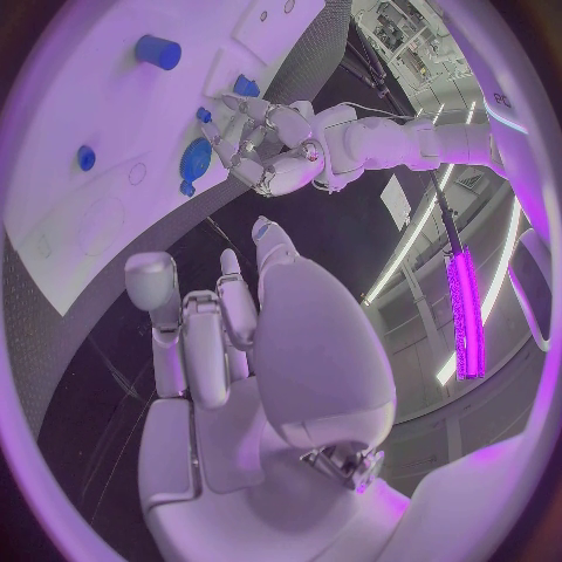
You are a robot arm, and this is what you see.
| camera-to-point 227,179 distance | 0.388 m |
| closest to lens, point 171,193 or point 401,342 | Point 171,193 |
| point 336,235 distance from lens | 0.943 m |
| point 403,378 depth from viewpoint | 1.669 m |
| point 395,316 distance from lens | 2.097 m |
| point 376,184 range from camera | 0.878 m |
